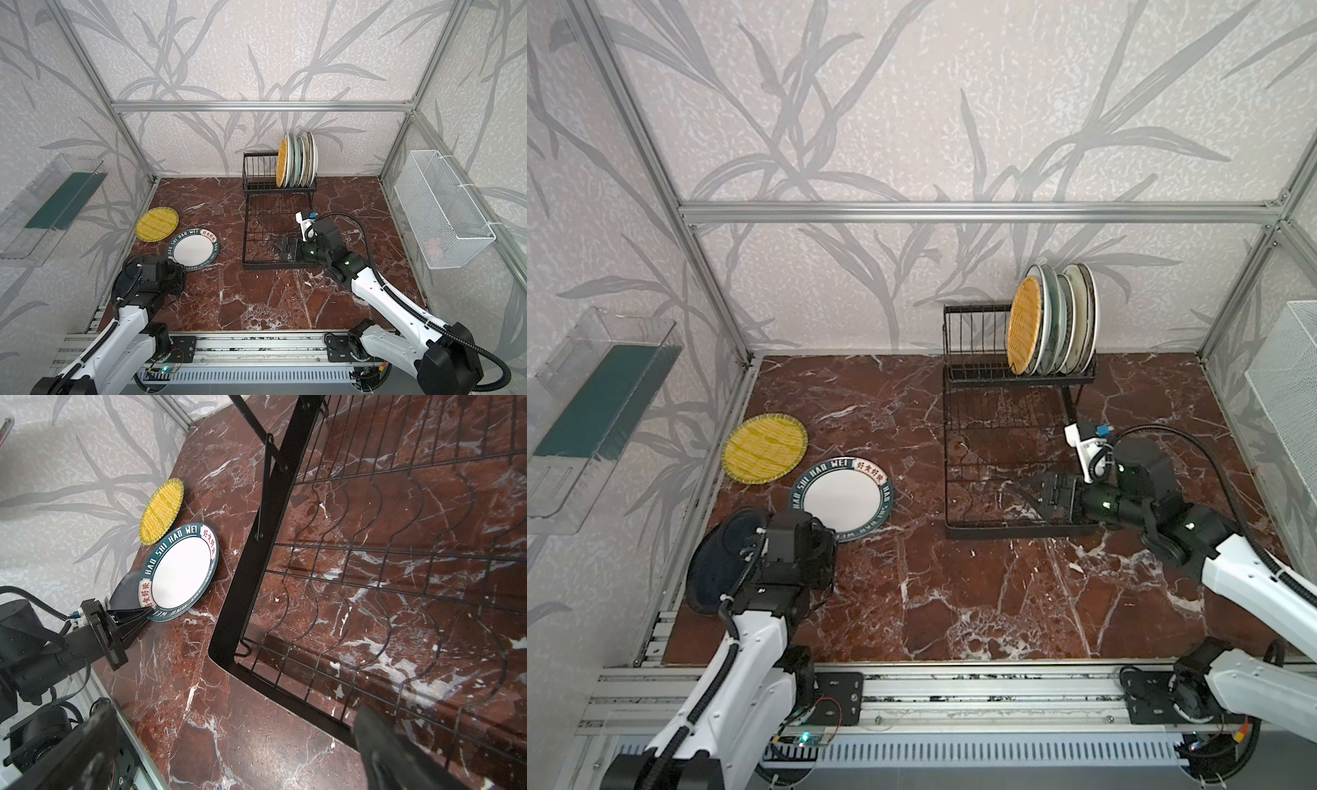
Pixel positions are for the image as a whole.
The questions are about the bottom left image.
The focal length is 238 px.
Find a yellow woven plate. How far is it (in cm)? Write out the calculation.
Pixel: (162, 510)
Edge pixels: (143, 544), (179, 478)
Size in pixels = sqrt((179 - 143)**2 + (544 - 478)**2) = 75 px
Actual size ~ 18.1 cm
Depth = focal length * actual size / size in pixels = 238 * 18.1 / 75 = 57.4 cm
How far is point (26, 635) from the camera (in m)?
0.31
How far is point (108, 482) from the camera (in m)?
0.67
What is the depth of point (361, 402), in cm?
34.4
